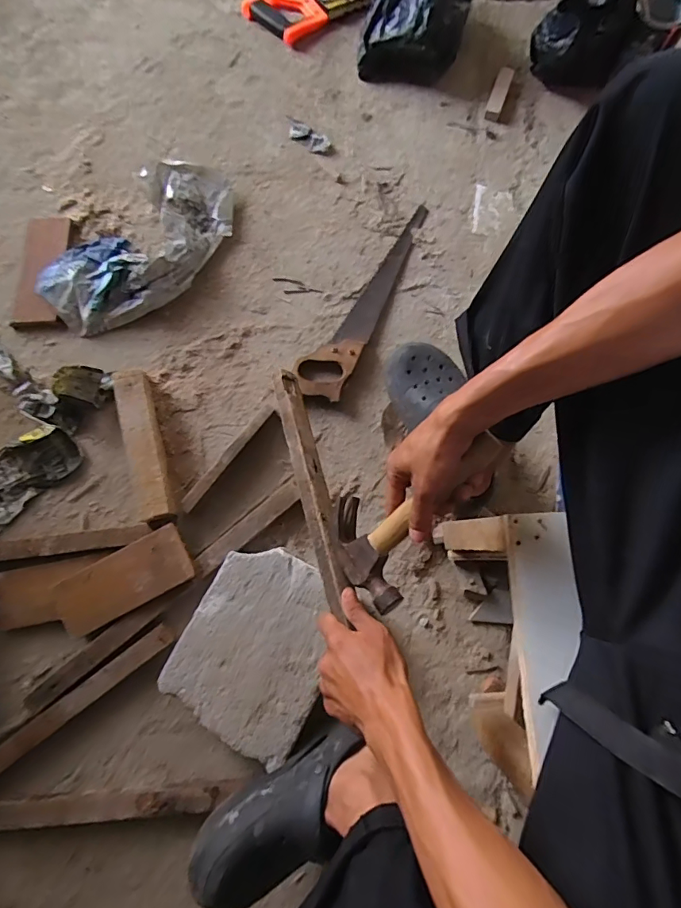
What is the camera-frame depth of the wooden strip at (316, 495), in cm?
57.8
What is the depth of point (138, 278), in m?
0.78
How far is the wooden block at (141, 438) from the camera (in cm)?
74.6
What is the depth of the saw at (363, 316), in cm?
80.6
